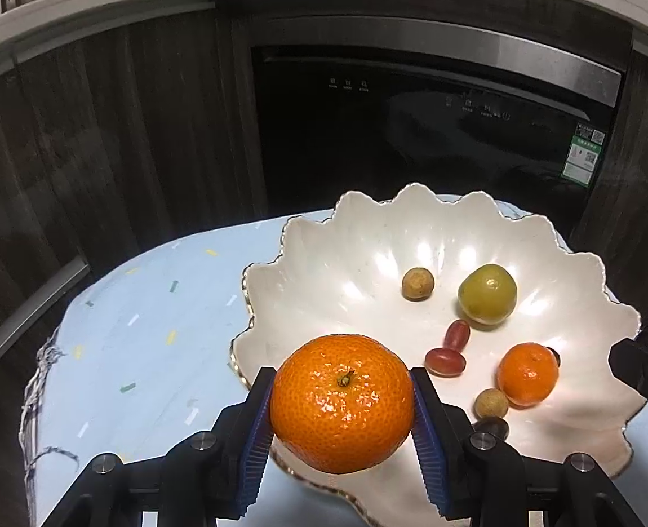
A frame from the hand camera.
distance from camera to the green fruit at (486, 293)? About 23.4 centimetres.
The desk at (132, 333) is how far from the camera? About 26.8 centimetres.
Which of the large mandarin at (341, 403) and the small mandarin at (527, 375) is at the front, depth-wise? The large mandarin.
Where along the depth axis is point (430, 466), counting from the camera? About 7.4 centimetres.
